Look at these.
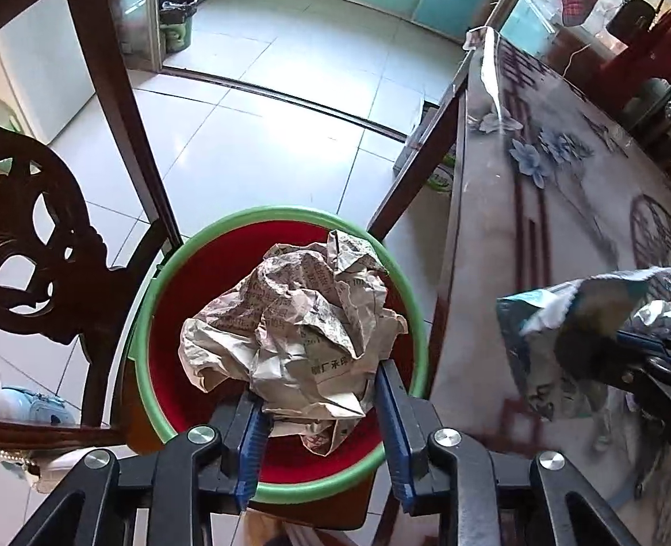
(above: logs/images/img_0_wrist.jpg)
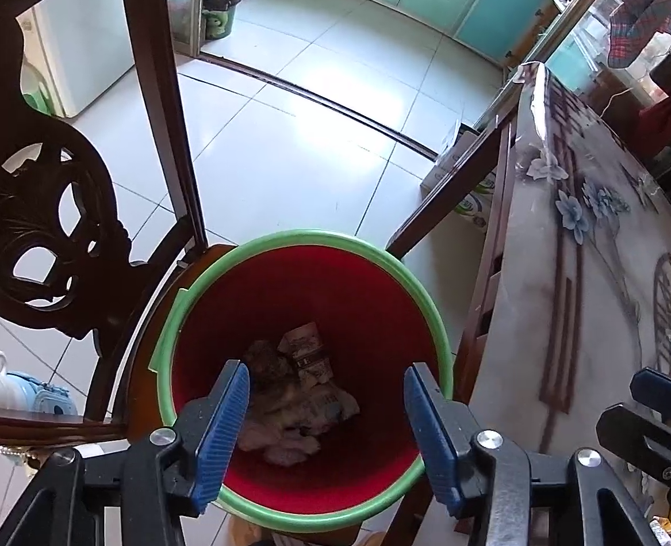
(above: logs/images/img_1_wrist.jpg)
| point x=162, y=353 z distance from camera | 0.244 m |
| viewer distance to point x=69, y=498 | 0.047 m |
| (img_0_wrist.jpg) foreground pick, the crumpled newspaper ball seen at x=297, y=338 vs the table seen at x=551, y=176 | the crumpled newspaper ball |
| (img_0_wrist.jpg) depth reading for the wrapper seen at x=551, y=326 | 0.112 m |
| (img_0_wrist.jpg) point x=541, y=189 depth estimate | 0.319 m |
